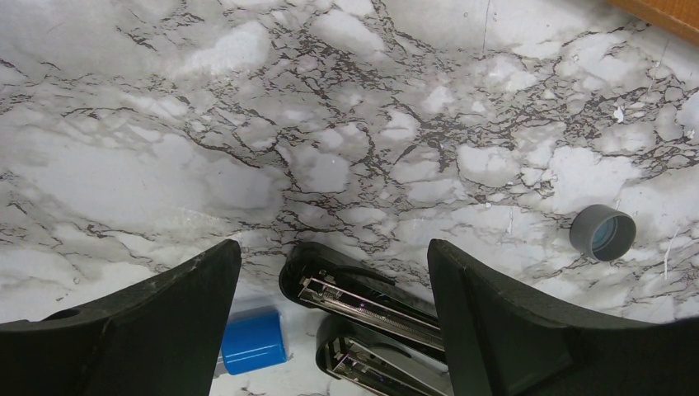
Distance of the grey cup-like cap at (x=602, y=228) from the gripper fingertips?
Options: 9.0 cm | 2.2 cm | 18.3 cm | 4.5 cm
18.3 cm
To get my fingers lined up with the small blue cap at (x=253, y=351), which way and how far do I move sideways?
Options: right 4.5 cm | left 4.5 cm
left 4.5 cm
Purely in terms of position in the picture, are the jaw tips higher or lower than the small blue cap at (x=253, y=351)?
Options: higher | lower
higher
